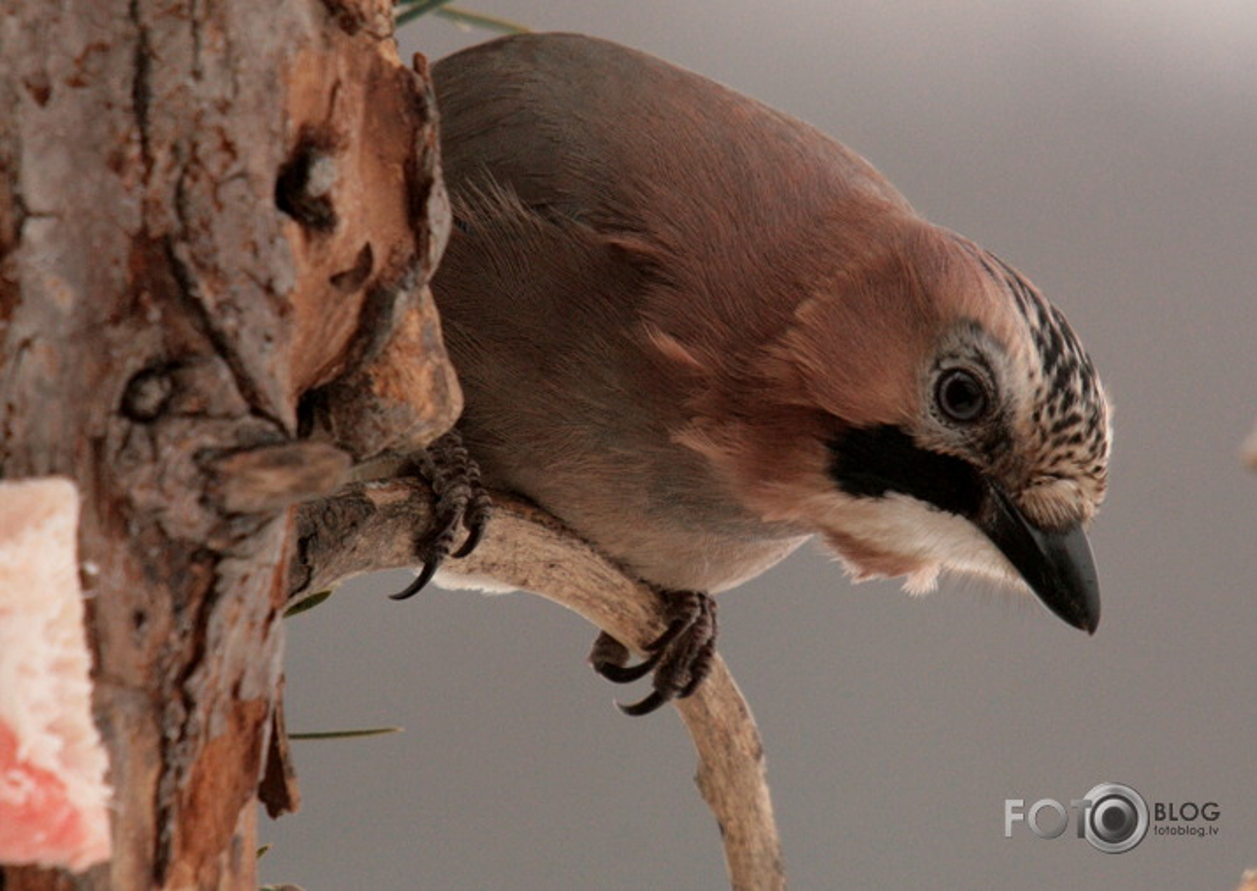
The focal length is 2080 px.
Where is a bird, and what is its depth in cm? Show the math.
Pixel: (742, 350)
Edges: (442, 160), (1096, 572)
Span in pixels = √((1096 − 442)² + (572 − 160)²) = 773 px
Physical span ≈ 15.5 cm
Depth = focal length × physical span ÷ span in pixels = 2080 × 15.5 ÷ 773 = 41.7 cm
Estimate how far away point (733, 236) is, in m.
0.416
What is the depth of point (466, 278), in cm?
42.8
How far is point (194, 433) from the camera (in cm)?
28.9
